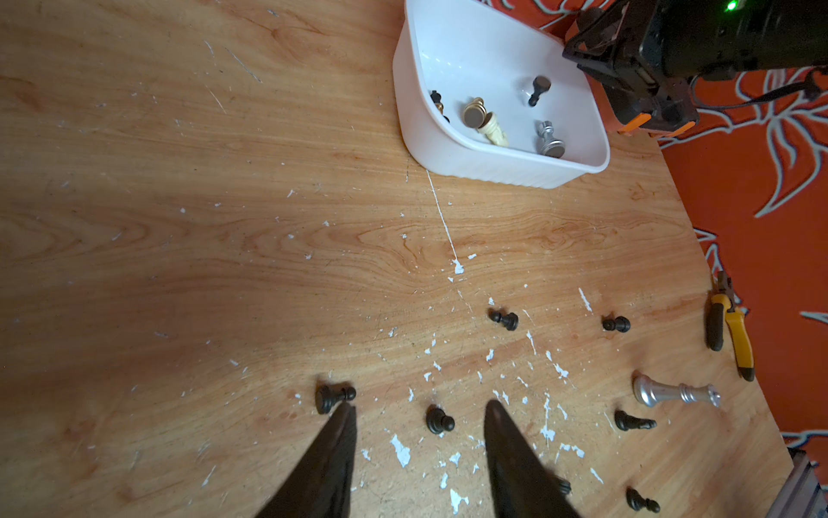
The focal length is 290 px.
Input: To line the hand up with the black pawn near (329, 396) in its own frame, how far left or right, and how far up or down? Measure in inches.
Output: 2.2 inches to the left, 2.6 inches down
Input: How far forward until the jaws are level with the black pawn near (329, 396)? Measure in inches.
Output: 2.3 inches
